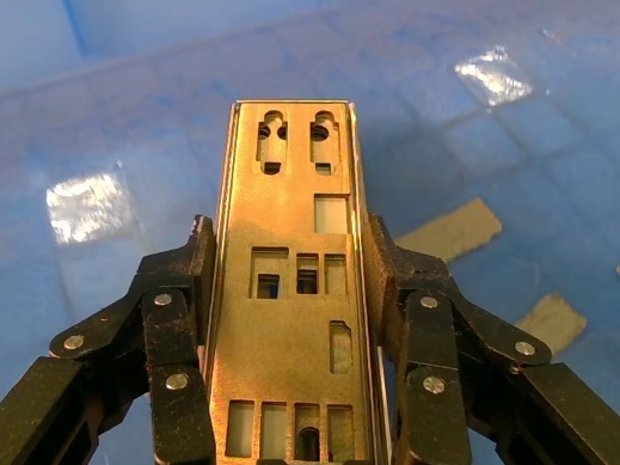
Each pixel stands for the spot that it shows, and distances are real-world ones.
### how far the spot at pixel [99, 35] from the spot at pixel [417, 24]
~147 mm

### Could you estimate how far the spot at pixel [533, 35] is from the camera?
~250 mm

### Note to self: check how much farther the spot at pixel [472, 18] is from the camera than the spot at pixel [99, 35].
~36 mm

